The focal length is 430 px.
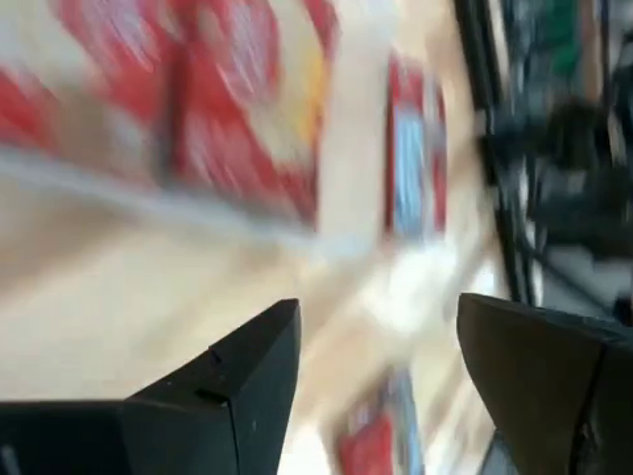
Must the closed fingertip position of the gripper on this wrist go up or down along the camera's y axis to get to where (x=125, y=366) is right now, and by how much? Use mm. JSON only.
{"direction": "down", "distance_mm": 42}

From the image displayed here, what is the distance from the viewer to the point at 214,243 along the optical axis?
10.10 inches

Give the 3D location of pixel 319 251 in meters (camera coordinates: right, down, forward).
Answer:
(0.003, 0.011, 0.339)

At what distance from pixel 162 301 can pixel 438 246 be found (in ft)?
1.156

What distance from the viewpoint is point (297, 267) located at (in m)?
0.316

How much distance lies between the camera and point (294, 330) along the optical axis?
93mm

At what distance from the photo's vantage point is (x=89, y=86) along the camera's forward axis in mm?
193

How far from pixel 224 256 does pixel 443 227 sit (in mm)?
322

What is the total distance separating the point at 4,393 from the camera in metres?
0.172

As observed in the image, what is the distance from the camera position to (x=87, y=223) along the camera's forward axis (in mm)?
200

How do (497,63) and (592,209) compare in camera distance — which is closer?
(592,209)

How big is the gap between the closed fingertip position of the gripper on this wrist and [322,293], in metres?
0.233

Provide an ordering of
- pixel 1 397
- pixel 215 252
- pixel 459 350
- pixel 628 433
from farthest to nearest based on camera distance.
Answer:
1. pixel 459 350
2. pixel 215 252
3. pixel 1 397
4. pixel 628 433

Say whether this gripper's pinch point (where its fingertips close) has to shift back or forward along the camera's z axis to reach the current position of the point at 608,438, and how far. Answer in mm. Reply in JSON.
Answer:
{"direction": "back", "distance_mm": 56}

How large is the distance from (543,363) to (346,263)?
0.981 ft

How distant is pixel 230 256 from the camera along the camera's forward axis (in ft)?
0.875

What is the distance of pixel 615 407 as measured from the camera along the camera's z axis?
0.053m

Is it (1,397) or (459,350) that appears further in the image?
(459,350)

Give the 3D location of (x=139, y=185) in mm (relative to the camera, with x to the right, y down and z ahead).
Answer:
(-86, -25, 212)

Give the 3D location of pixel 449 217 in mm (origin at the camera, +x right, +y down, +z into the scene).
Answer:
(163, -25, 517)

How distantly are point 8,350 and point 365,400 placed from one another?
28.5cm

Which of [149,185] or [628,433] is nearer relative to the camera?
[628,433]

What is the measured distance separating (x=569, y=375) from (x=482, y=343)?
2.6cm

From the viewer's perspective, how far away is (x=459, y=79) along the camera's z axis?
1.809 ft

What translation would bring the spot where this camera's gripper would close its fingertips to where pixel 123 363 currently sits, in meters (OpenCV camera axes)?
(-0.109, 0.041, 0.102)

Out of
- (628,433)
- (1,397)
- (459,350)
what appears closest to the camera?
(628,433)

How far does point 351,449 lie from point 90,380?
0.240 m
